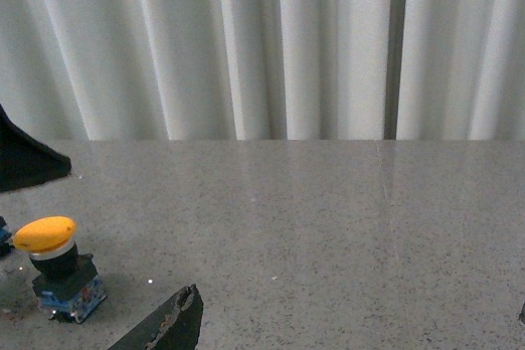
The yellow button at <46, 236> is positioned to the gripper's left.
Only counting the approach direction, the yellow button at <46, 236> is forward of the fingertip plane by 153 millimeters.
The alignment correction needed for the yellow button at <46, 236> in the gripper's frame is 198 millimeters to the left and 88 millimeters down.
